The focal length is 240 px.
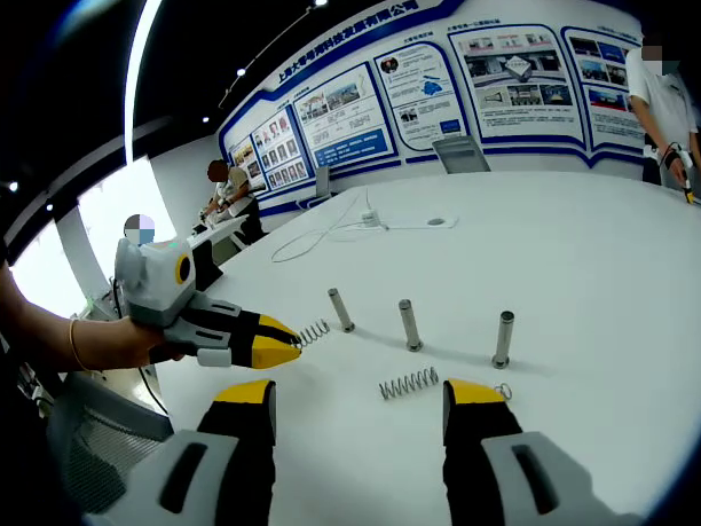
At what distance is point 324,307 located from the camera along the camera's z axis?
35.0cm

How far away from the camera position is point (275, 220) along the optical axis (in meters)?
4.152

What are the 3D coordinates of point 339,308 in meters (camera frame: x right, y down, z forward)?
(-0.013, 0.053, 0.274)

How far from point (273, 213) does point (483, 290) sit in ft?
13.850

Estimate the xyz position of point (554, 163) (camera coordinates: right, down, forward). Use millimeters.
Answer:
(1672, -849, 1323)

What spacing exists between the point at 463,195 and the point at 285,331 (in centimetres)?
63.6

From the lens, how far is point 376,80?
1.859m

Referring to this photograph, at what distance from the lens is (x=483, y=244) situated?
364 millimetres

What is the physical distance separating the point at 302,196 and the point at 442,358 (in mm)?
3454

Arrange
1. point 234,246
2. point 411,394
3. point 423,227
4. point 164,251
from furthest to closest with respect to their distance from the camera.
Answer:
1. point 234,246
2. point 423,227
3. point 411,394
4. point 164,251

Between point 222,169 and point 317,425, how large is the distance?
2.736 m

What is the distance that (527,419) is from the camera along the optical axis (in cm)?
11.5

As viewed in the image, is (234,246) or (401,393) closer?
(401,393)

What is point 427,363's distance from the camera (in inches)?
8.11

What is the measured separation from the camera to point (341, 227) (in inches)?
27.38

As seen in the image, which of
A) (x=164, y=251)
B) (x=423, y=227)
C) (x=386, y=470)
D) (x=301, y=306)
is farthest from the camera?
(x=423, y=227)

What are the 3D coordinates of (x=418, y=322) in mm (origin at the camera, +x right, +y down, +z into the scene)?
(77, 68, 261)

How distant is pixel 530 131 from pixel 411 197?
5.281 ft

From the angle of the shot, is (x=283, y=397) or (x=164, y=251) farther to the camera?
(x=283, y=397)

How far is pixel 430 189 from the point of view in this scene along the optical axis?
0.813 metres

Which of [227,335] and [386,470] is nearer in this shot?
[386,470]

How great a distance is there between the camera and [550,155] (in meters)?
1.315

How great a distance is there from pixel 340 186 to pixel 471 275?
2780mm
